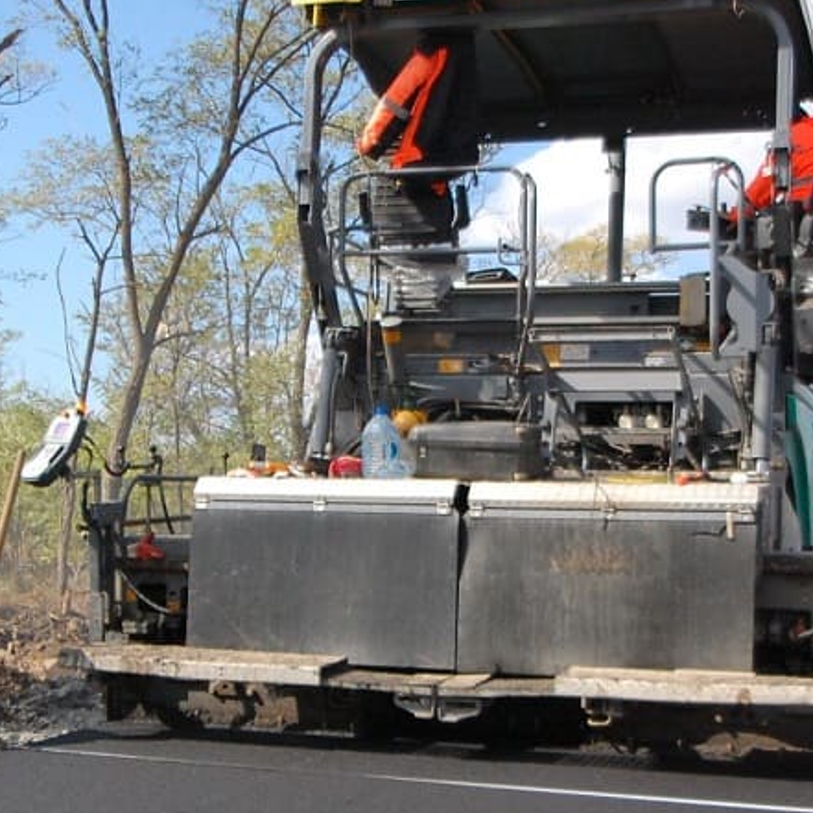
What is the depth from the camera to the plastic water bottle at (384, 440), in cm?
753.9
